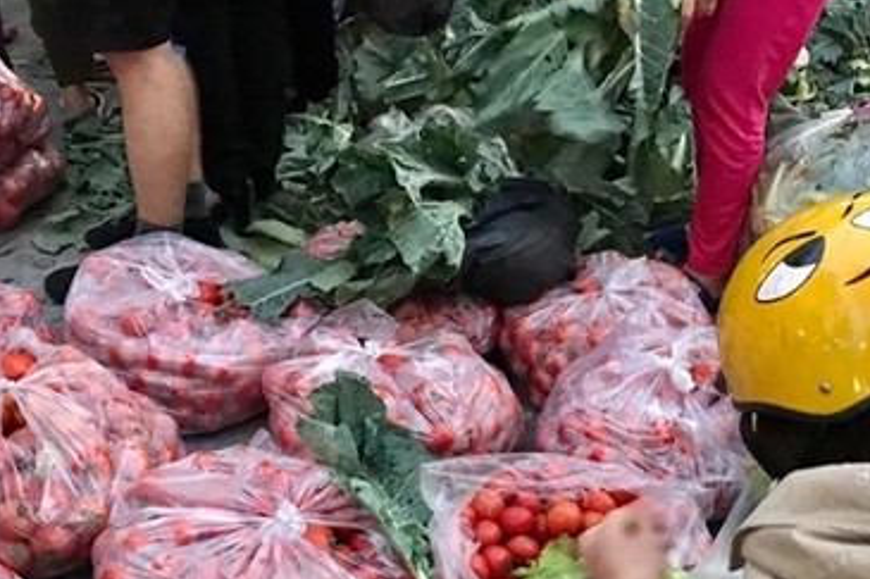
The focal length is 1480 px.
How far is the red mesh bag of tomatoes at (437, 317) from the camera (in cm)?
350.6
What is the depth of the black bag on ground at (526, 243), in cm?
347.7
